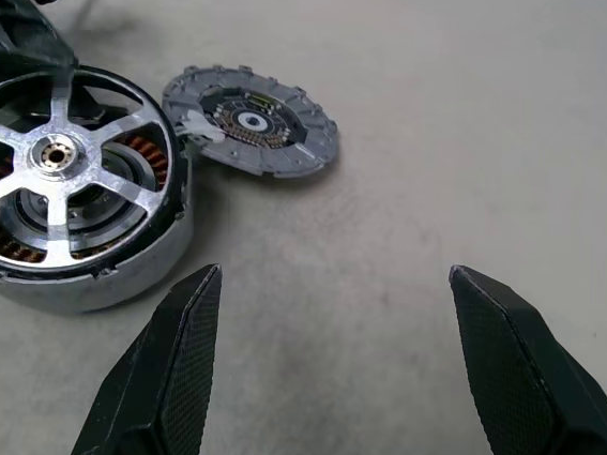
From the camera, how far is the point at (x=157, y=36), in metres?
Approximately 0.251 metres

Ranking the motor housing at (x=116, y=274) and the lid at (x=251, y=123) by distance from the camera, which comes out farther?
The lid

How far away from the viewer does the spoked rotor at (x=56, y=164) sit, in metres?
Approximately 0.130 metres

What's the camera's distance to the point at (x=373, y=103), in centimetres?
Approximately 25.0 centimetres

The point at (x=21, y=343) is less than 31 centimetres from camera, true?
Yes

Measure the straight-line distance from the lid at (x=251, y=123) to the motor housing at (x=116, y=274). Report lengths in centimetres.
Approximately 10.1 centimetres

